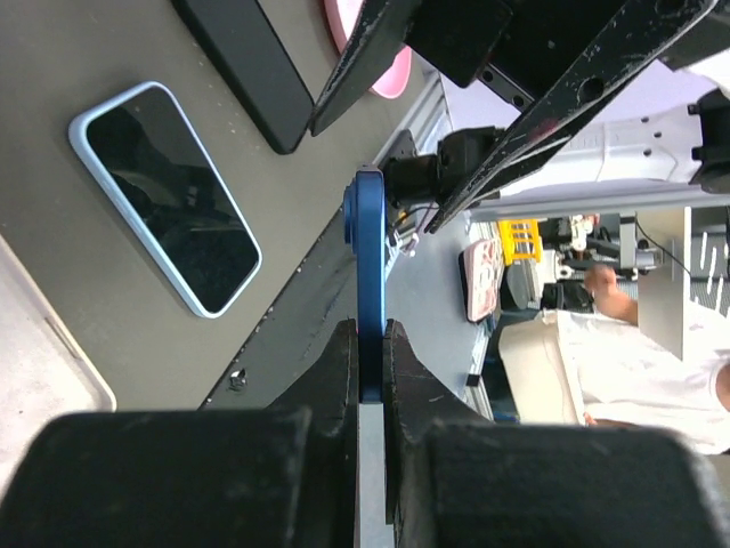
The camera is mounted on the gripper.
camera proximity the spot at <138, 168> vs the spot at <625, 190>: The spot at <138, 168>.
closer: the spot at <241, 291> or the spot at <79, 103>: The spot at <79, 103>.
nearest to cam (the spot at <87, 178>|the spot at <99, 436>): The spot at <99, 436>.
depth of the spot at <250, 167>: 0.369 metres.
